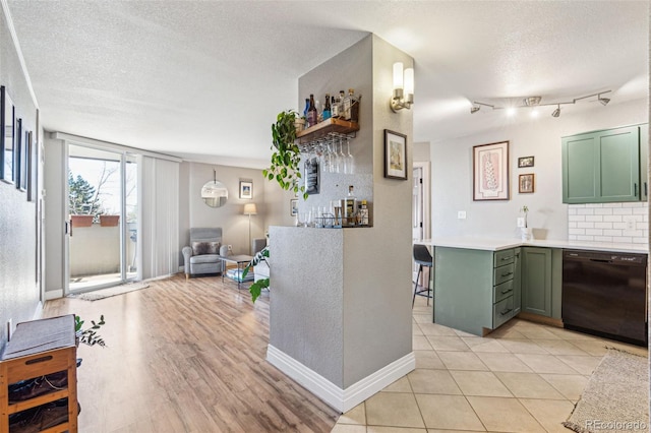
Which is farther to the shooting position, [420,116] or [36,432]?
[420,116]

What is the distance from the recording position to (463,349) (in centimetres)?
268

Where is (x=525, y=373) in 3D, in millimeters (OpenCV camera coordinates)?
(1530, 1203, 2270)

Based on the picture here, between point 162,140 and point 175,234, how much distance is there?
212cm

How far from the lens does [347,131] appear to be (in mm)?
2119

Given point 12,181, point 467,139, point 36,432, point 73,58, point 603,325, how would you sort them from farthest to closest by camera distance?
point 467,139, point 603,325, point 73,58, point 12,181, point 36,432

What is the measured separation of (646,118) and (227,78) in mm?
4365

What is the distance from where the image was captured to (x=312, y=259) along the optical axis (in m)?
2.08

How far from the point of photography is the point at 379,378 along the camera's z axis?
2061mm

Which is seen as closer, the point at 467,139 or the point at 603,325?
the point at 603,325

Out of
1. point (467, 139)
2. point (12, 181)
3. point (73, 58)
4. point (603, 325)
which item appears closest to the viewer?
point (12, 181)

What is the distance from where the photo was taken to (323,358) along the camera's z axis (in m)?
1.99

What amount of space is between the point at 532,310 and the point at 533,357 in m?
0.96

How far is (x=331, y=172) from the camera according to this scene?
7.66ft

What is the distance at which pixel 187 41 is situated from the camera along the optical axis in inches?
83.2

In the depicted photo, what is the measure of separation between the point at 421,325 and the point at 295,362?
163 centimetres

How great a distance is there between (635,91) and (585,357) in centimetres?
258

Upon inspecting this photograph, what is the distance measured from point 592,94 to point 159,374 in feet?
15.4

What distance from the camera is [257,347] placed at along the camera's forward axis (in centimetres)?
274

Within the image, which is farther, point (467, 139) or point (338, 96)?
point (467, 139)

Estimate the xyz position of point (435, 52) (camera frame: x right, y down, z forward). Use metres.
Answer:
(0.84, -1.25, 2.26)

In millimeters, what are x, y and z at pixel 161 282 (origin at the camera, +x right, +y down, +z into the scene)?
(-3040, 1214, 5488)

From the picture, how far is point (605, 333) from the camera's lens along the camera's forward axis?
2889 millimetres
